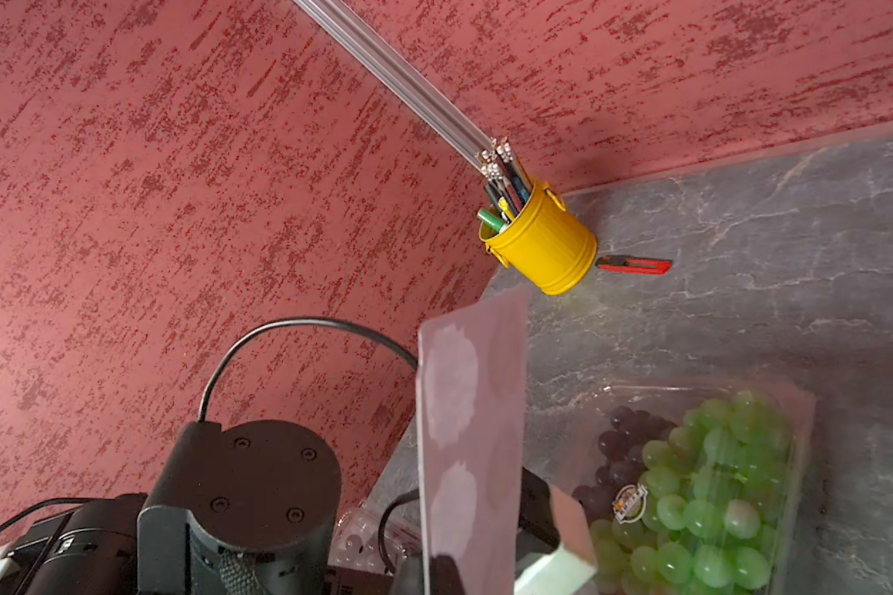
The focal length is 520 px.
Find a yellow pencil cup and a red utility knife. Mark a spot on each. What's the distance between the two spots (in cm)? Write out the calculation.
Yellow pencil cup: pixel (547, 244), depth ~ 61.4 cm
Red utility knife: pixel (614, 263), depth ~ 59.0 cm
Difference across the image ~ 7.4 cm
Depth difference = 61.4 - 59.0 = 2.4 cm
Total distance = sqrt(difference across the image**2 + depth difference**2) = sqrt(7.4**2 + 2.4**2) = 7.8 cm
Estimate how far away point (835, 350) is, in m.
0.354
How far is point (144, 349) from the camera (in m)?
0.685
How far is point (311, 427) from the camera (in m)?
0.771
